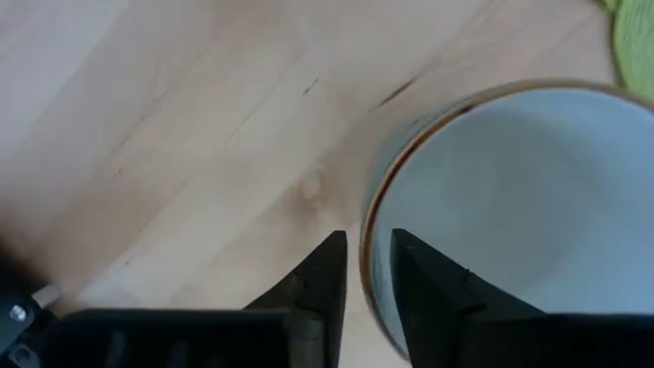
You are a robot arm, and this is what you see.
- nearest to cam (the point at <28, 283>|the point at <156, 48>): point at <156, 48>
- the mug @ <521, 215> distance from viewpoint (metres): 0.176
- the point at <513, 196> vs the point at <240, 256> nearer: point at <513, 196>
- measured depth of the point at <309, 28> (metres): 0.191
